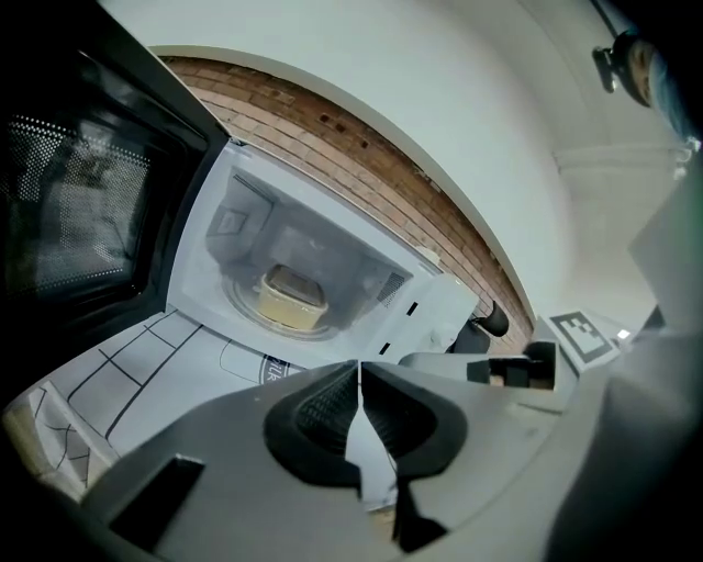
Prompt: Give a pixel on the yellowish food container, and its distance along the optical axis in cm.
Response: (293,298), 24 centimetres

